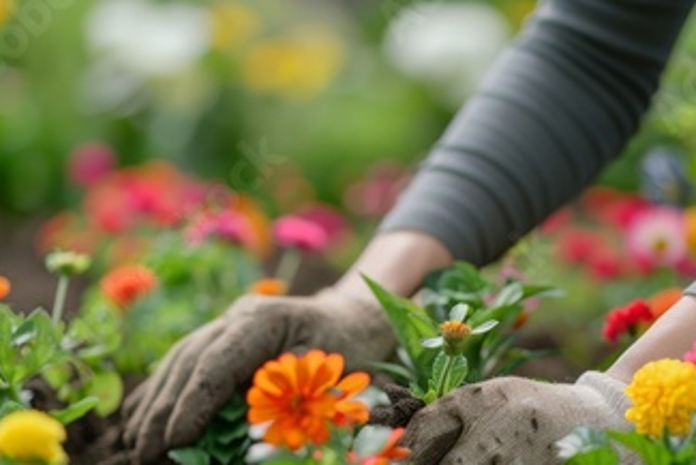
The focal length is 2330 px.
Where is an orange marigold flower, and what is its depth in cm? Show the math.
Pixel: (305, 399)
Edge pixels: (249, 410), (369, 382)
Size in the image = √((369 − 249)² + (410 − 382)²) = 123 px
Physical size ≈ 6.7 cm
Depth = focal length × physical size ÷ size in the image = 2330 × 6.7 ÷ 123 = 126.9 cm
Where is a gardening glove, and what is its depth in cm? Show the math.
Pixel: (240, 358)
Edge pixels: (127, 418), (373, 301)
Size in the image = √((373 − 127)² + (418 − 301)²) = 272 px
Physical size ≈ 18.3 cm
Depth = focal length × physical size ÷ size in the image = 2330 × 18.3 ÷ 272 = 156.8 cm
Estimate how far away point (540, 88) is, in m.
1.743
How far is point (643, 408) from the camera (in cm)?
125.7
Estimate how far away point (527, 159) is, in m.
1.726
